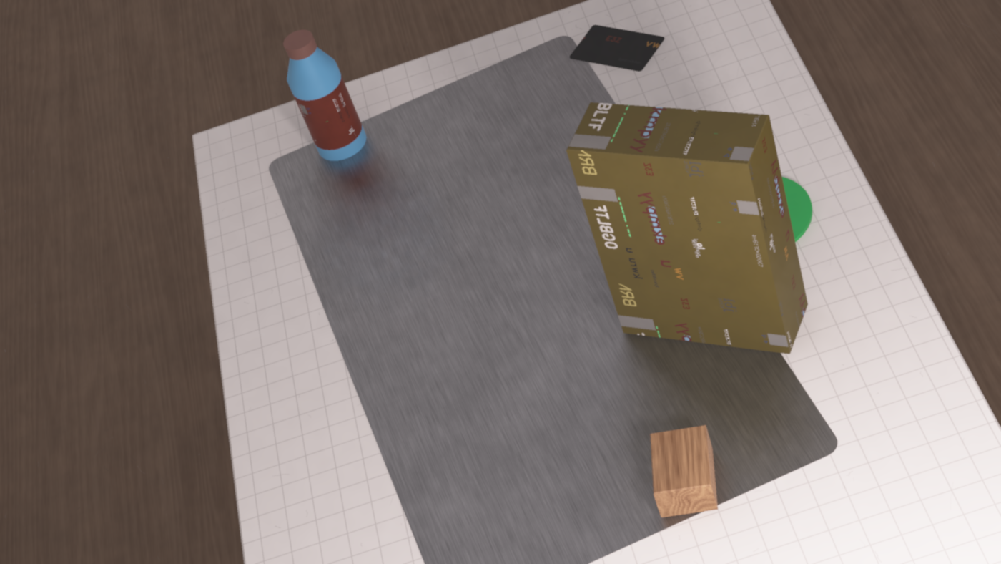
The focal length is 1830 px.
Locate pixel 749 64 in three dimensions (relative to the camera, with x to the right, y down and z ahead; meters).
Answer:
(0.245, -0.213, 1.803)

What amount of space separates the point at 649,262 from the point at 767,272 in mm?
102

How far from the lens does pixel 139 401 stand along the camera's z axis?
8.577 ft

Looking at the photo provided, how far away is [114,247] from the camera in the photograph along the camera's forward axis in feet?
9.40

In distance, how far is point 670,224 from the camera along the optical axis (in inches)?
57.79

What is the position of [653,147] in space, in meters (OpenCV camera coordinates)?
(0.119, -0.105, 1.423)

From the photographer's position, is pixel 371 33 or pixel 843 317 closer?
pixel 843 317

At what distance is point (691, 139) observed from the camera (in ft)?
4.65

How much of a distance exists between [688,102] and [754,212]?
1.271 feet

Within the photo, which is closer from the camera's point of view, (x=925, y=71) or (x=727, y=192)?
(x=727, y=192)

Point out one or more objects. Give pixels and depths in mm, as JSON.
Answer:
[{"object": "block", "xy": [683, 471], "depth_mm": 1439}, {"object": "card", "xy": [617, 48], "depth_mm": 1871}]

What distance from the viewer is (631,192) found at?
57.36 inches

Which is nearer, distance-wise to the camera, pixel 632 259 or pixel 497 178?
pixel 632 259

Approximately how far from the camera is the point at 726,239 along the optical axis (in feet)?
4.78

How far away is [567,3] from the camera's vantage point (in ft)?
9.83

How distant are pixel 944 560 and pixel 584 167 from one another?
40.8cm

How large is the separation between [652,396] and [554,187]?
29.1 centimetres

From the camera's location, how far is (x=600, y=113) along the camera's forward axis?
1.47 m
